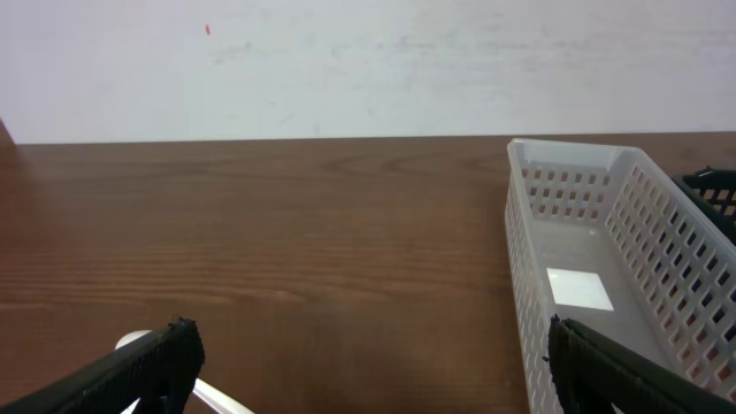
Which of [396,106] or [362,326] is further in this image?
[396,106]

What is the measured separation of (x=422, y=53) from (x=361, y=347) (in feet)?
1.424

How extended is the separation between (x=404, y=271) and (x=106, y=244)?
307 millimetres

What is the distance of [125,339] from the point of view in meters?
0.283

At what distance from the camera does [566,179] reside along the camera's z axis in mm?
378

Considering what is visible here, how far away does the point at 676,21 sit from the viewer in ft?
1.771

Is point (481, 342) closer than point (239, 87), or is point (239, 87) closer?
point (481, 342)

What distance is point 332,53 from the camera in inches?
21.34

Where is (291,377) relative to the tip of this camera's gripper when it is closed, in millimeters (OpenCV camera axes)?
(-54, 84, 163)

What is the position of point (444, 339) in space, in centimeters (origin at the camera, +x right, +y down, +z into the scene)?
(5.6, 10.1, 28.4)

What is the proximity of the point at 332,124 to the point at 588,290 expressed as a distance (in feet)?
1.402

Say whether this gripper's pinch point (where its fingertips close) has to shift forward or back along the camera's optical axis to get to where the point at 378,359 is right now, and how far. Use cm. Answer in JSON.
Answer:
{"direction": "forward", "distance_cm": 17.6}

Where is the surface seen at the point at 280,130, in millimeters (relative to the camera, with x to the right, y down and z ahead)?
(-147, -125, 605)

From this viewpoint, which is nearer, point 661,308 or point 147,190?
point 661,308

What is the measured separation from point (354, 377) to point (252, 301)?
113 mm

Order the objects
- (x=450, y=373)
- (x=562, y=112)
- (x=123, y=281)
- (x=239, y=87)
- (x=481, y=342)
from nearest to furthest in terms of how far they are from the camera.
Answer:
(x=450, y=373) → (x=481, y=342) → (x=123, y=281) → (x=239, y=87) → (x=562, y=112)

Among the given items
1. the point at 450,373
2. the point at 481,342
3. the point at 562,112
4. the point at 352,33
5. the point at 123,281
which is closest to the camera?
the point at 450,373

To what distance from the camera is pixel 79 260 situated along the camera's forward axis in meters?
0.362

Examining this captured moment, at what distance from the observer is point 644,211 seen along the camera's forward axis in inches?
12.65

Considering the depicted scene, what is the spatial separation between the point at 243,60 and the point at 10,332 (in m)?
0.413

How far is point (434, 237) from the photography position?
389 millimetres

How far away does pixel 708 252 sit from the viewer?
0.242m

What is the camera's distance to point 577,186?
14.90 inches

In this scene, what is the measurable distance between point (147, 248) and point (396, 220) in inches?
10.16

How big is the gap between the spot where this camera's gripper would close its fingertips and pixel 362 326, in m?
0.209

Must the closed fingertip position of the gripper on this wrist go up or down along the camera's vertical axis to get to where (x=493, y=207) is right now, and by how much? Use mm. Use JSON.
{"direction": "up", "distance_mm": 34}

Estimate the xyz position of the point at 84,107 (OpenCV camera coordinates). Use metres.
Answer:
(-0.443, -0.155, 0.571)
